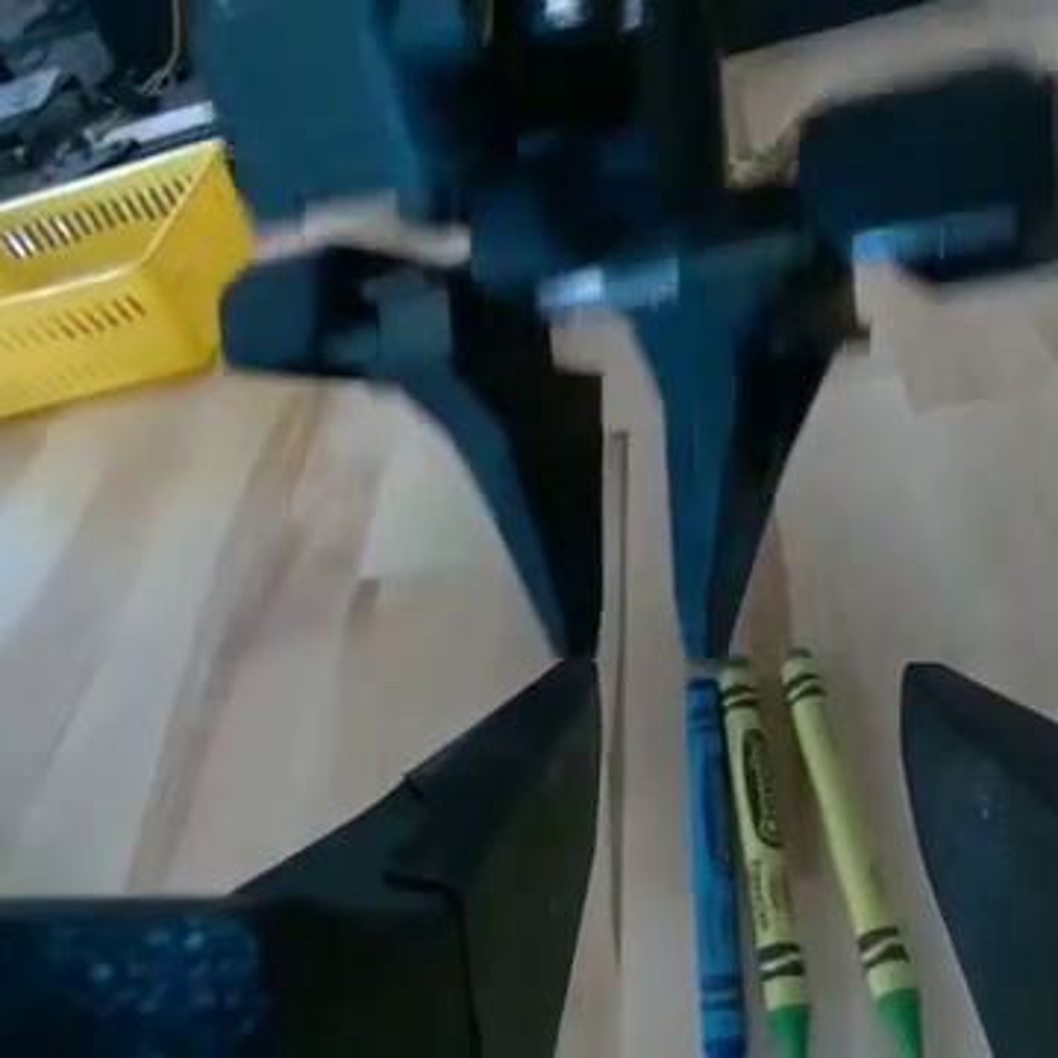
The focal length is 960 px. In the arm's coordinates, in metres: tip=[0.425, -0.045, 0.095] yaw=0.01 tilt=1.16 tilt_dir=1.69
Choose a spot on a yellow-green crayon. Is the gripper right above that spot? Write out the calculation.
Yellow-green crayon: pixel (877, 930)
Where the gripper would land: (854, 1015)
Offset right in the image ≈ 0.007 m
Offset up in the image ≈ 0.013 m
Image right, in the arm's axes = (cos(yaw), sin(yaw)) = (cos(0.01), sin(0.01)) = (1.000, 0.010)
Image up, in the arm's axes = (-sin(yaw), cos(yaw)) = (-0.010, 1.000)
Move = offset right × image right + offset up × image up = 0.007 × (1.000, 0.010) + 0.013 × (-0.010, 1.000) = (0.007, 0.013) m
New position = tip + move = (0.425, -0.045) + (0.007, 0.013) = (0.432, -0.032) m
Length of the move = √(0.007² + 0.013²) = 0.015 m
Lined up (within 0.02 m)? 0.015 < 0.02, so yes
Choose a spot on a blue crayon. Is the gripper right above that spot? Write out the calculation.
Blue crayon: pixel (712, 839)
Where the gripper would land: (854, 1015)
Offset right in the image ≈ -0.025 m
Offset up in the image ≈ 0.036 m
Image right, in the arm's axes = (cos(yaw), sin(yaw)) = (cos(0.01), sin(0.01)) = (1.000, 0.010)
Image up, in the arm's axes = (-sin(yaw), cos(yaw)) = (-0.010, 1.000)
Move = offset right × image right + offset up × image up = -0.025 × (1.000, 0.010) + 0.036 × (-0.010, 1.000) = (-0.025, 0.036) m
New position = tip + move = (0.425, -0.045) + (-0.025, 0.036) = (0.400, -0.009) m
Length of the move = √((-0.025)² + 0.036²) = 0.044 m
Lined up (within 0.02 m)? 0.044 ≥ 0.02, so no
